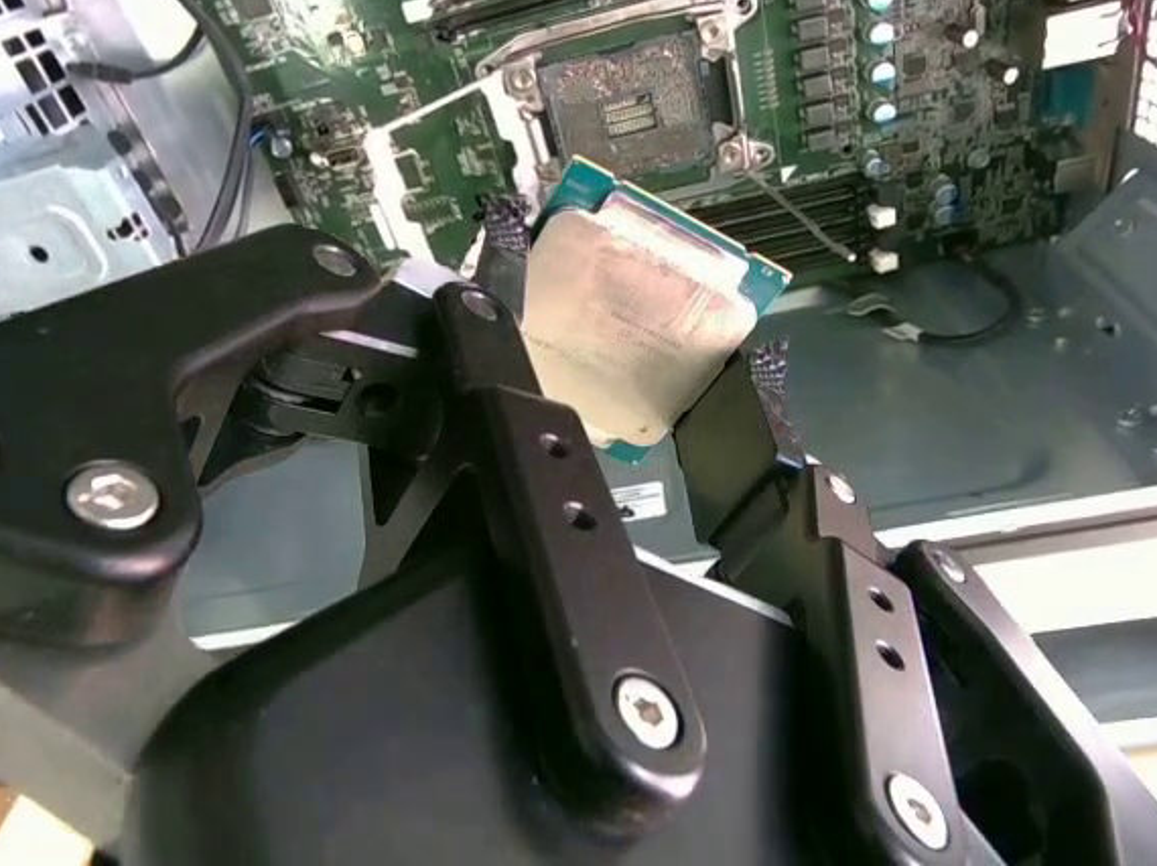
Prompt: Which way, right or left, should the robot turn its wrist to bring the green circuit board at (366, 3) to the middle of the picture? Format: JSON
Response: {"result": "left"}

Prompt: To push the green circuit board at (366, 3) off the farther of the photo's left and right edges, which side of it do I poke, right or left? Format: JSON
Response: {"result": "left"}

